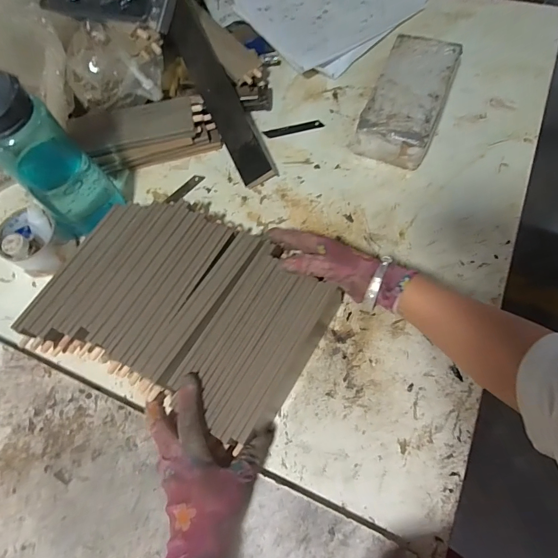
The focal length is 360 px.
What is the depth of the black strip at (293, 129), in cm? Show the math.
Endpoints: (264, 135), (323, 123)
True size ≈ 10.0 cm
Apparent size = √((323 − 264)² + (135 − 123)²) = 60 px
Depth = focal length × true size ÷ apparent size = 360 × 10.0 ÷ 60 = 60.0 cm
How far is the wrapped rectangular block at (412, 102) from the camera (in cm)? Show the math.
Endpoints: (427, 37), (383, 162)
True size ≈ 20.6 cm
Apparent size = √((427 − 383)² + (162 − 37)²) = 133 px
Depth = focal length × true size ÷ apparent size = 360 × 20.6 ÷ 133 = 55.8 cm
